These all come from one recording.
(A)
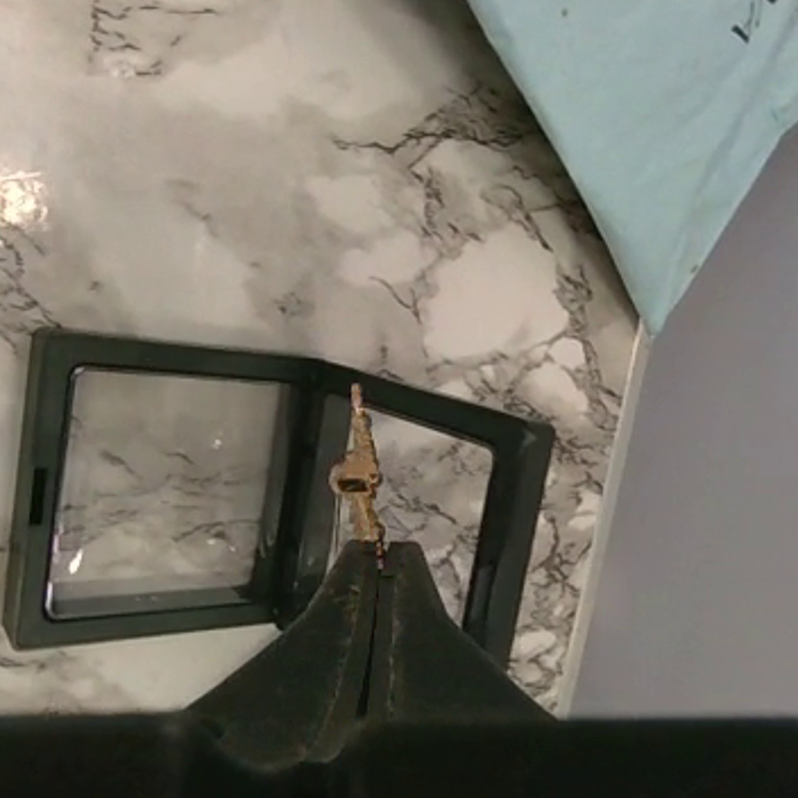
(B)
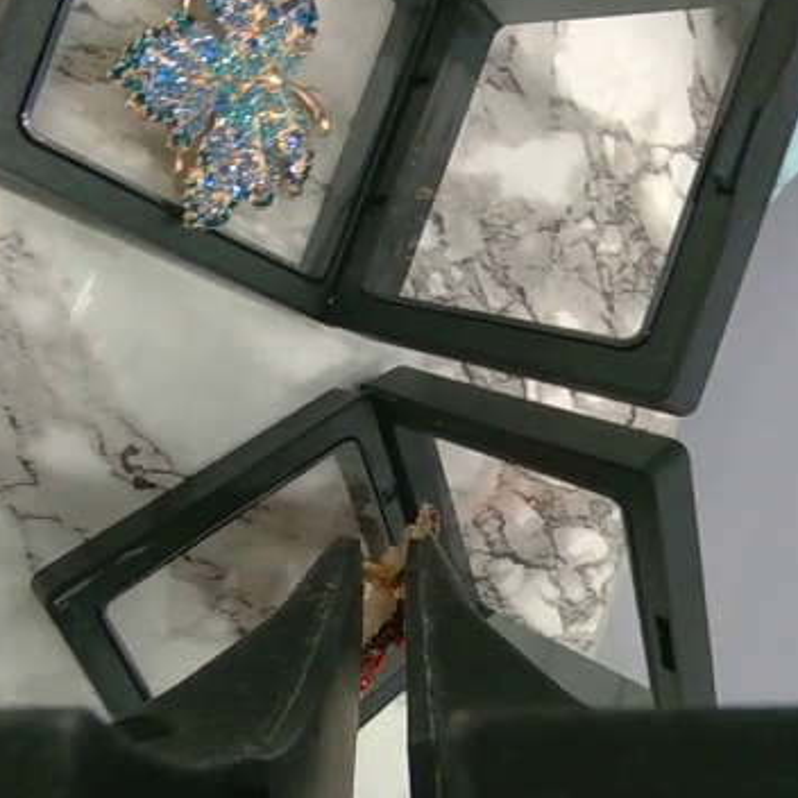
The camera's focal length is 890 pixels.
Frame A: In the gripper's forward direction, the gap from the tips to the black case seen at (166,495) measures 48 millimeters.
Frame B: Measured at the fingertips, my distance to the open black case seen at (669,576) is 46 millimeters.
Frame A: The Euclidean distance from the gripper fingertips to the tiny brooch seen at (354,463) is 20 millimeters.
